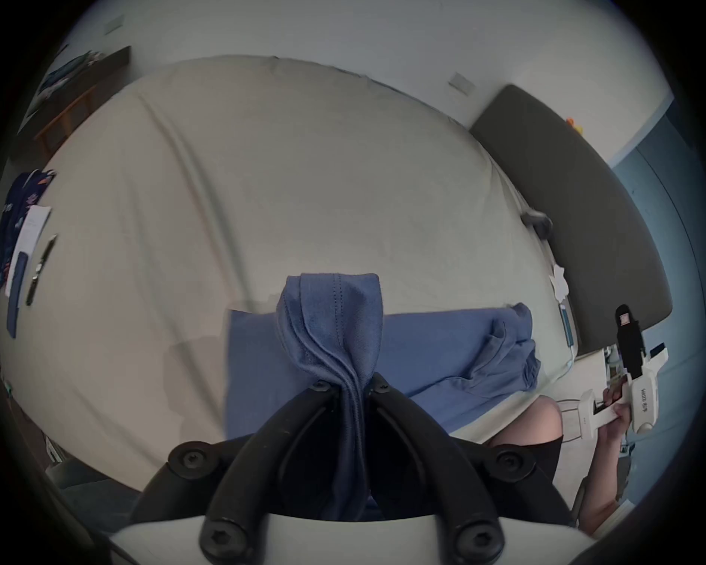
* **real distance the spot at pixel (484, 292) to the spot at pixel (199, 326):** 0.444 m
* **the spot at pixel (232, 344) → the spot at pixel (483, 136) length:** 1.530 m
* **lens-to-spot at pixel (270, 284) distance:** 0.226 m
